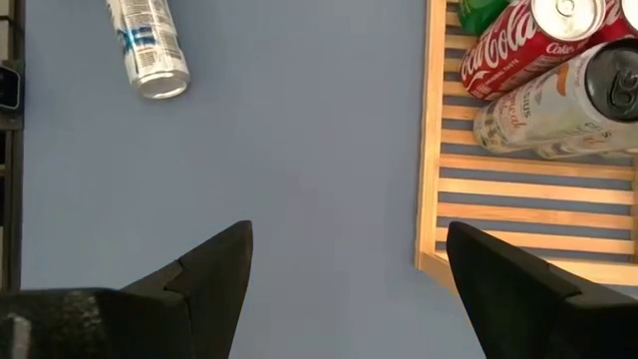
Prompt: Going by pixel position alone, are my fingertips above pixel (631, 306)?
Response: Yes.

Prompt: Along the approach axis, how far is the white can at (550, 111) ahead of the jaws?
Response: 0.140 m ahead.

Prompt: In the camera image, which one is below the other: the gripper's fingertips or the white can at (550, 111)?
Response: In the camera image, the gripper's fingertips are below the white can at (550, 111).

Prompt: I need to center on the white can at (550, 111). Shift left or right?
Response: Looks like right.

